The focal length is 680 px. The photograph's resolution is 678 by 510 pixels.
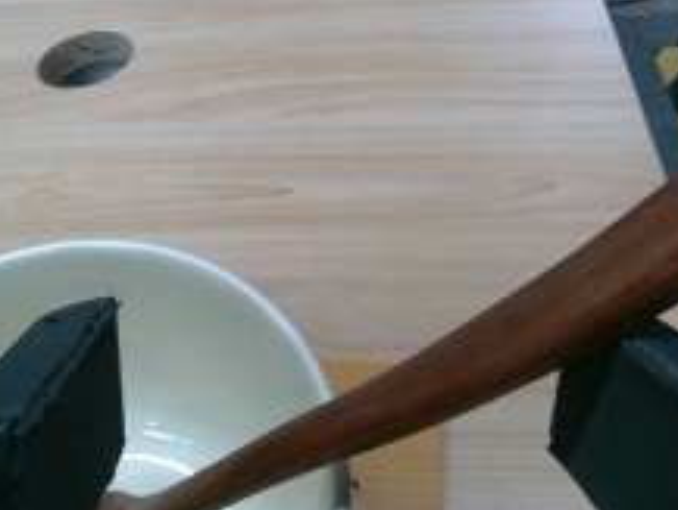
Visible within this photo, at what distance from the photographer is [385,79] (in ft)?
1.003

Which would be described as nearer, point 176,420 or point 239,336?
point 239,336

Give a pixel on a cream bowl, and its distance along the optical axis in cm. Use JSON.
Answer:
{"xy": [217, 377], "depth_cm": 16.0}

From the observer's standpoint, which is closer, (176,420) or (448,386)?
(448,386)

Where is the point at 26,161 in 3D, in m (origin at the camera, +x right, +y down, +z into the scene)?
(-0.135, -0.041, 0.285)

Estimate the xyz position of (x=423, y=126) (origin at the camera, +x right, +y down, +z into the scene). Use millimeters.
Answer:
(33, -52, 283)

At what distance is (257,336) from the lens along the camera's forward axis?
0.143 m

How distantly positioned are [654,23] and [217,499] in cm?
150.9

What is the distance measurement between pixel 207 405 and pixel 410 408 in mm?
94

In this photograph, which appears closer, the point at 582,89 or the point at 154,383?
the point at 154,383

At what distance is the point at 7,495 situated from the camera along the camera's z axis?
0.064 meters

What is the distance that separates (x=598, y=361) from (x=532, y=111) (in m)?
0.218

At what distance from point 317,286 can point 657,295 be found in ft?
0.534

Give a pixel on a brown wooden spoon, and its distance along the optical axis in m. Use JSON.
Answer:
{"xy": [495, 348], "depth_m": 0.080}

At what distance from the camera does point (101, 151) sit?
28.6cm

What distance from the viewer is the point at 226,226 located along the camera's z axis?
0.252 m

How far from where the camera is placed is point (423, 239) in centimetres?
24.3

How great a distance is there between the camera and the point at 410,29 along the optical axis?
330mm

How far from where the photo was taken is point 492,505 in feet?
0.588
